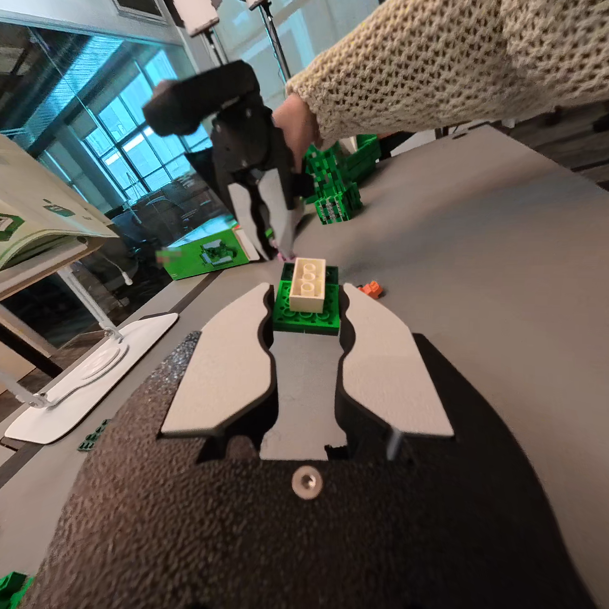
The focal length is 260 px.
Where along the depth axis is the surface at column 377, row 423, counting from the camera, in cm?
6.5 centimetres
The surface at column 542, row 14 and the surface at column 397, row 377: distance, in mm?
301 millimetres
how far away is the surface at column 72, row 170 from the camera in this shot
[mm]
4761 millimetres
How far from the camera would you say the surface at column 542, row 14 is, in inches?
7.4 inches
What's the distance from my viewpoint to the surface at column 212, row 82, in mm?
200 millimetres
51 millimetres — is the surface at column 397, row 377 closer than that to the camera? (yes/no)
no
